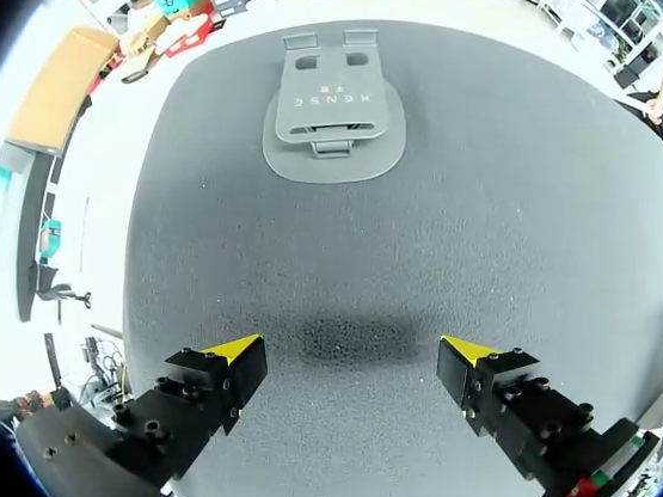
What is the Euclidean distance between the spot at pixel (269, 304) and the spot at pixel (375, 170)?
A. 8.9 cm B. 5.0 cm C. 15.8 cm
A
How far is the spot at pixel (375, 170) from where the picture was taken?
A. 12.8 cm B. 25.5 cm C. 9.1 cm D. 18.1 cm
A
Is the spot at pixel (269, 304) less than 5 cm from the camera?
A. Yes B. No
B
